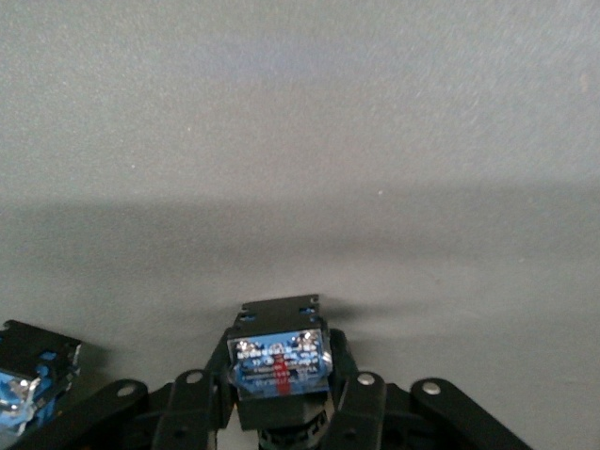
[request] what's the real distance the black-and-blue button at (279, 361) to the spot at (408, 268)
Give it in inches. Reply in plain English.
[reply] Straight-line distance, the black-and-blue button at (279, 361) to the spot at (408, 268): 2.5 inches.
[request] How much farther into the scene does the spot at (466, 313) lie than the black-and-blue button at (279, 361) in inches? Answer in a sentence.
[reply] The extra depth of the spot at (466, 313) over the black-and-blue button at (279, 361) is 1.0 inches.
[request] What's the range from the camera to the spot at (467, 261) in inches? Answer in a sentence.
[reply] The photo places the spot at (467, 261) at a depth of 5.8 inches.
